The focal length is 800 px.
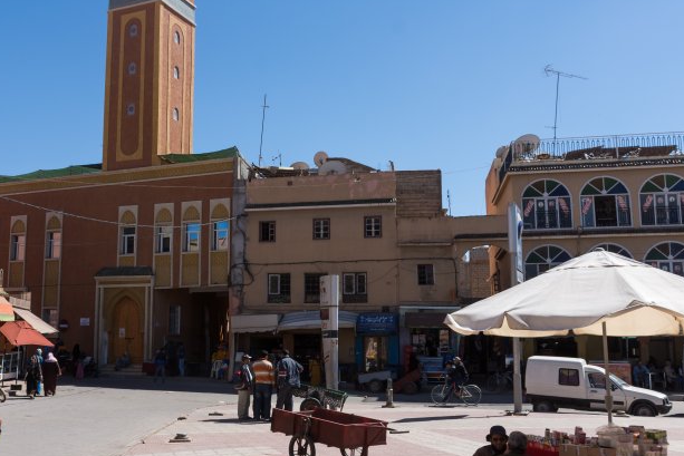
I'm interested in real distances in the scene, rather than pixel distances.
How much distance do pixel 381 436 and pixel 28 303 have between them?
94.2 ft

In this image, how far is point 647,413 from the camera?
915 inches

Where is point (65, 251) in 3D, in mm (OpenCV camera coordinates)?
(-15199, 1294, 42924)

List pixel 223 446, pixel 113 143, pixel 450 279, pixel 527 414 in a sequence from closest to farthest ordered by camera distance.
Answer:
1. pixel 223 446
2. pixel 527 414
3. pixel 450 279
4. pixel 113 143

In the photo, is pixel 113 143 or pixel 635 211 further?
pixel 113 143

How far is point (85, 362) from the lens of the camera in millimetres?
36761

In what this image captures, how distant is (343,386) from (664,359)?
47.3 feet

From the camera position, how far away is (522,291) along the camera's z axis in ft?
32.4

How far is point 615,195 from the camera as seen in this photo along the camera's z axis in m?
38.5

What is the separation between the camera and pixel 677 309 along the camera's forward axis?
8.20 m

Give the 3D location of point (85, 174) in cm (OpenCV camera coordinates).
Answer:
(-1436, -300, 4374)

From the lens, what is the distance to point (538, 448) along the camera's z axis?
8238 millimetres

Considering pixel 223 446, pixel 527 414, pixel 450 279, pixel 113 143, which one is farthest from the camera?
pixel 113 143

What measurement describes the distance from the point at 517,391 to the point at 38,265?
1209 inches

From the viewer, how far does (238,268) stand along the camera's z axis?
39623 millimetres

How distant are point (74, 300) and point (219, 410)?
22.9 metres

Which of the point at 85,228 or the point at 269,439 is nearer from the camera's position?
the point at 269,439

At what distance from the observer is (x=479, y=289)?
43676 mm

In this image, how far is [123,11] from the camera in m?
47.3

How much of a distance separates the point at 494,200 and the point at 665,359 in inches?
508

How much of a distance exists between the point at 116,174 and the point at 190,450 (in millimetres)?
32151

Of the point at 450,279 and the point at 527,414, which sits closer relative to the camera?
the point at 527,414

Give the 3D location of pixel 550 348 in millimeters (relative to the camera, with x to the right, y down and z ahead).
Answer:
(9487, 5500, 37484)
